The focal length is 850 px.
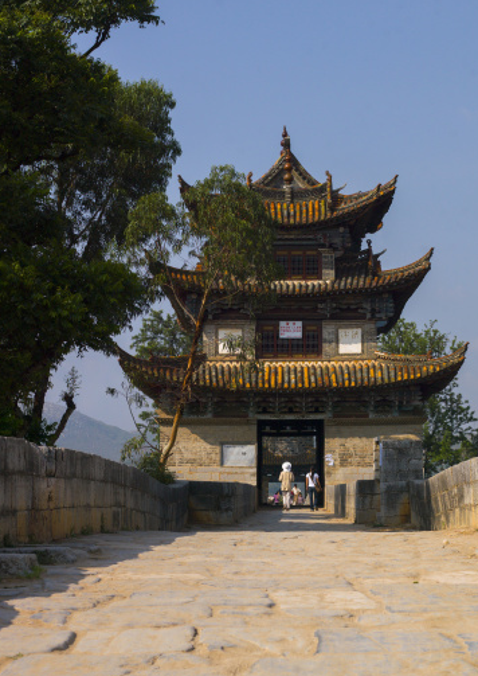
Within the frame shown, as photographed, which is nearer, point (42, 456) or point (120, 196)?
point (42, 456)

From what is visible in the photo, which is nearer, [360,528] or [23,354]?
[23,354]

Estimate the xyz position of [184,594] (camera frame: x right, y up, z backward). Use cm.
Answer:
(-31, -146, -476)

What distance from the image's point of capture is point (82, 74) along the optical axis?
13.4 metres

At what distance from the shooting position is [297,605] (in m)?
4.35

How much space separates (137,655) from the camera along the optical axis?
3.33 metres

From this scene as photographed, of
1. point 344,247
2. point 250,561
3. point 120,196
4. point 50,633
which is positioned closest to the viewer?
point 50,633

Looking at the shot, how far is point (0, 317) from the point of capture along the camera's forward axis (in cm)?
1170

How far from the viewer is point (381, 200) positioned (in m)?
27.4

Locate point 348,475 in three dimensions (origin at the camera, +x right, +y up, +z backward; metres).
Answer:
(3.33, -4.16, -25.41)

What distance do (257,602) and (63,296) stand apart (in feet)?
25.9

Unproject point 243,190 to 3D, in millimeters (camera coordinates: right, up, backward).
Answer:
(108, 3121, -18206)

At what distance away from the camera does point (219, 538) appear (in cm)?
1053

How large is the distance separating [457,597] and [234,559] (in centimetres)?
290

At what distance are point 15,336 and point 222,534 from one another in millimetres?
4060

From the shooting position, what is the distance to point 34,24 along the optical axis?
12911mm

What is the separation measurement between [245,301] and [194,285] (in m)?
1.82

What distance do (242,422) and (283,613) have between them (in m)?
21.6

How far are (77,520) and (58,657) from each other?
520 cm

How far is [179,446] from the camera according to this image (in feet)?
83.8

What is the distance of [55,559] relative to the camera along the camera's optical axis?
608 centimetres

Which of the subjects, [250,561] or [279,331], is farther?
[279,331]

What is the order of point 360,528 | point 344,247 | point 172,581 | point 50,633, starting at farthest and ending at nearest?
point 344,247
point 360,528
point 172,581
point 50,633
